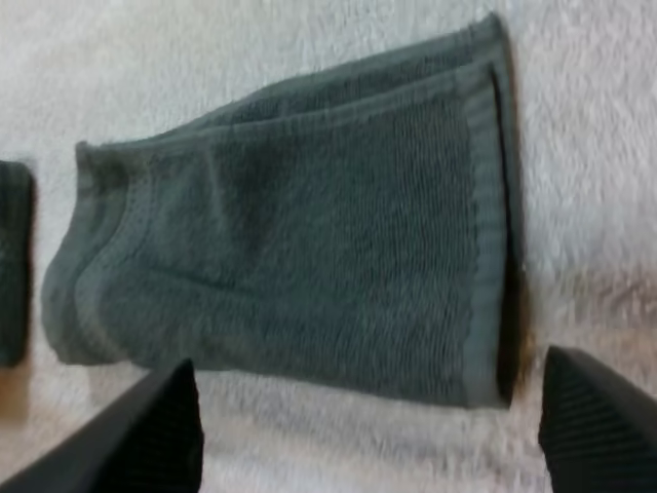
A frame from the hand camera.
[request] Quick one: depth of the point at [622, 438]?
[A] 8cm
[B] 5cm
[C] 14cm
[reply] A
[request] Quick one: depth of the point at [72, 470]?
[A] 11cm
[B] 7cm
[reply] B
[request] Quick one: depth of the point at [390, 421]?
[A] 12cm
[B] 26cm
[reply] B
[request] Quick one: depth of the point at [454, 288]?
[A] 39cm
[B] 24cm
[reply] B
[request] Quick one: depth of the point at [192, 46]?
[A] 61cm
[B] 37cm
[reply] B
